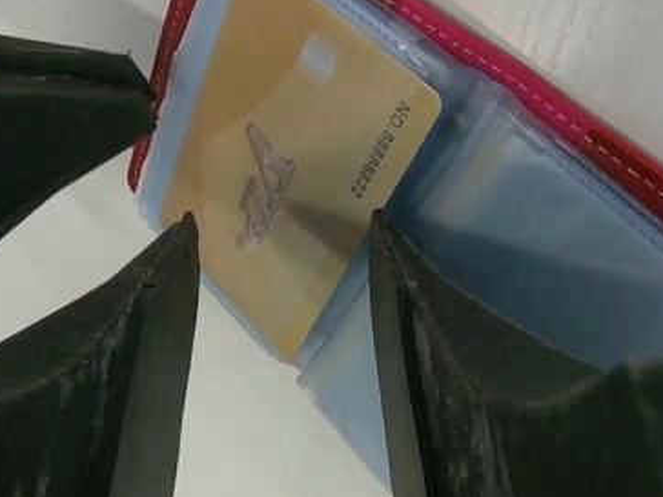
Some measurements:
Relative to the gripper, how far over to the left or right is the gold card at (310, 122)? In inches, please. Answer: 0.2 right
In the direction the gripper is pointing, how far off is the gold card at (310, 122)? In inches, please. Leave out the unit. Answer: 0.8
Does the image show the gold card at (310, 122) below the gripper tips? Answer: no
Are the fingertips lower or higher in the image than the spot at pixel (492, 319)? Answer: higher
